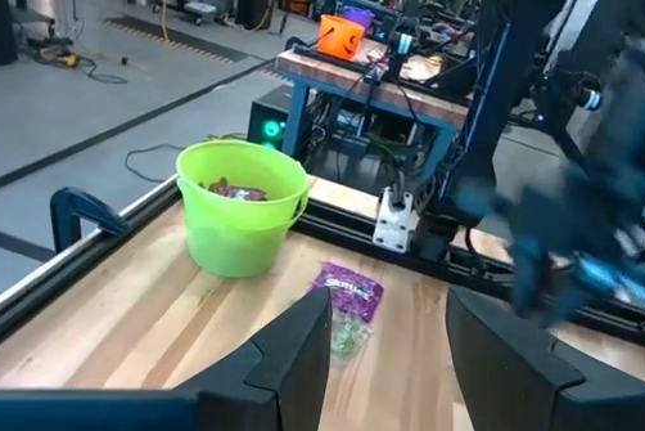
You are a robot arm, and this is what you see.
(1) Estimate the camera's range to the magenta-purple candy packet at (357, 291). (Unit: inches)
Solution: Maybe 20.6 inches.
(2) To get my fingers lined up with the lime green bucket at (234, 227), which way and how far do I move sideways in inches?
Solution: Just about 5.4 inches to the left.
(3) Along the approach vector, what's the offset from the TCP to the lime green bucket at (234, 227) in inches?
Solution: Something like 12.1 inches.
